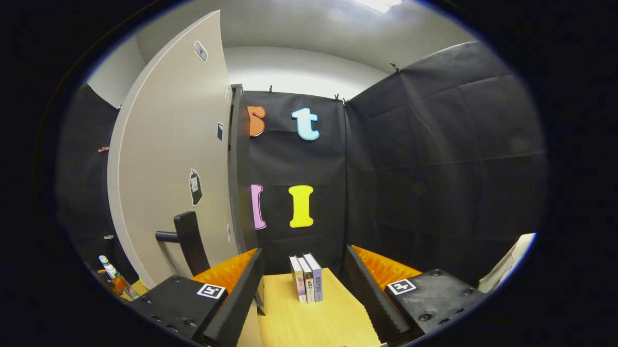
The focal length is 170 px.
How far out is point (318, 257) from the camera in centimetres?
101.8

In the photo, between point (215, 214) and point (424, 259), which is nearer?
point (215, 214)

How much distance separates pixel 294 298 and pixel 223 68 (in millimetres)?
946

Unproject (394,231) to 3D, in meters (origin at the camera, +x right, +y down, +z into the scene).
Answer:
(0.454, 0.343, 0.738)

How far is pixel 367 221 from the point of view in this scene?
938mm

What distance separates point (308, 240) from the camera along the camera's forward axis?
3.332 ft

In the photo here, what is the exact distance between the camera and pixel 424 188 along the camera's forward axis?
2.013ft

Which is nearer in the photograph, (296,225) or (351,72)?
(296,225)

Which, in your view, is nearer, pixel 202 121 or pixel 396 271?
pixel 396 271

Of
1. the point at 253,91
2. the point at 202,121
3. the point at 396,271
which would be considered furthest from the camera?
the point at 253,91

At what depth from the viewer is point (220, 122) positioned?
310 millimetres

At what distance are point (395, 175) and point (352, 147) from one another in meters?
0.43

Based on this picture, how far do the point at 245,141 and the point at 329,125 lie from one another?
786mm

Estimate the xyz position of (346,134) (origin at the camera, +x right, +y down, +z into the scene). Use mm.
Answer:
(285, -340, 1206)

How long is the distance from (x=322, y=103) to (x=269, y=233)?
115.2 cm

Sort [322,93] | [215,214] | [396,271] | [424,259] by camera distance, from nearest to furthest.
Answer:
1. [396,271]
2. [215,214]
3. [424,259]
4. [322,93]

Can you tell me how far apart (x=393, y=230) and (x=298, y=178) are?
2.199 feet

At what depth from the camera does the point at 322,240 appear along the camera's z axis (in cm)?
104.5

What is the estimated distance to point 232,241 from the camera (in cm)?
32.8

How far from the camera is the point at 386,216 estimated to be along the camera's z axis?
81.1cm

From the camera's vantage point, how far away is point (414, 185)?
0.67 meters

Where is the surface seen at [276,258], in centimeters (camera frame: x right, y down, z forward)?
(-20.7, 63.2, 93.2)

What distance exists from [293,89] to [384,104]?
27.77 inches
